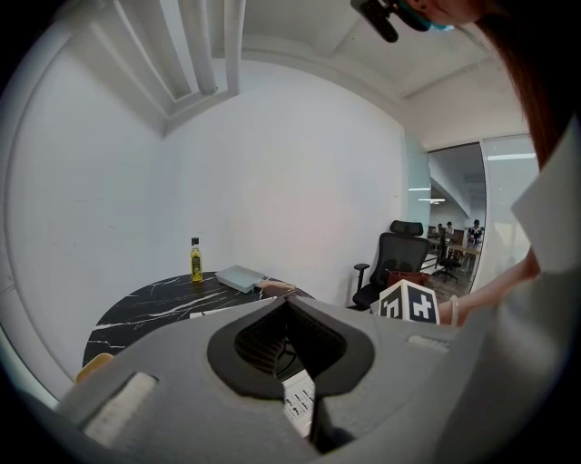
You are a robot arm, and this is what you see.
Depth comparison of the yellow oil bottle at 195,260 and the spot at pixel 301,233: the farther is the spot at pixel 301,233.
Depth comparison of the spot at pixel 250,247 and the spot at pixel 384,170: the farther is the spot at pixel 384,170.
Depth comparison of the spot at pixel 222,225 and the spot at pixel 310,270: the farther is the spot at pixel 310,270.
Depth comparison of the spot at pixel 383,142 and the spot at pixel 261,156: the farther is the spot at pixel 383,142.
The 3D distance between the yellow oil bottle at 195,260 and the spot at pixel 301,233 comes to 783 mm.
distance from the spot at pixel 222,225 to the spot at pixel 261,156 is roughly 590 mm
Between the spot at pixel 383,142 and the spot at pixel 310,270, the distance is 1697 mm.
